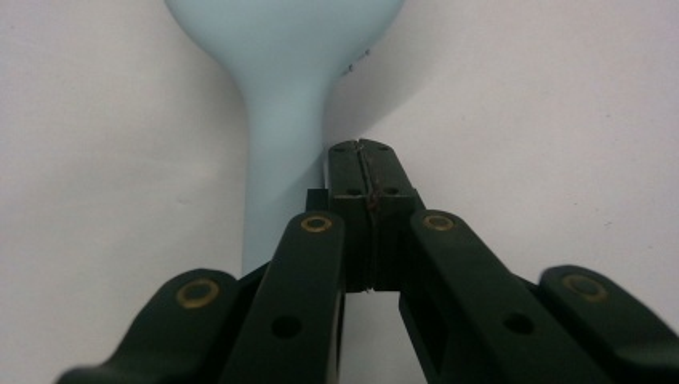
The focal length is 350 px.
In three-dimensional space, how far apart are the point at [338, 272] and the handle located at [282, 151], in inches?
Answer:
about 1.7 inches
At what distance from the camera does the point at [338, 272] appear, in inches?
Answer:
about 2.5 inches
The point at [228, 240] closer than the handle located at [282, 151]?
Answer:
nope
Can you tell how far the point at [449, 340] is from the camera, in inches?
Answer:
about 2.4 inches
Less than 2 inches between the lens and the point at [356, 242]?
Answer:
nope
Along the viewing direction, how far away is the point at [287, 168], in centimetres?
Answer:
about 9.8 centimetres
